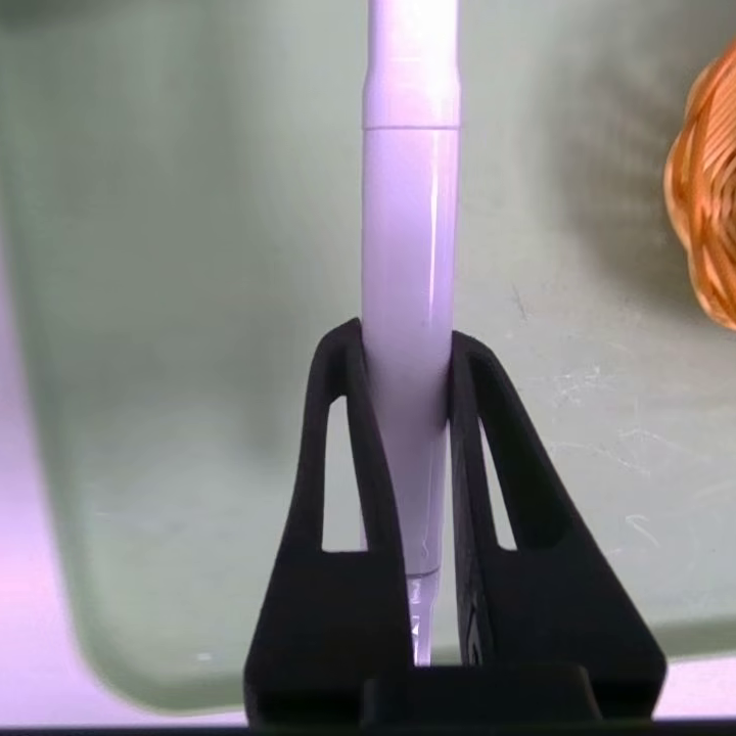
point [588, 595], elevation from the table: 0.143m
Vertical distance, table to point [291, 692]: 0.154m
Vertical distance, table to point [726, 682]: 0.000m
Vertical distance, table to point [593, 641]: 0.149m
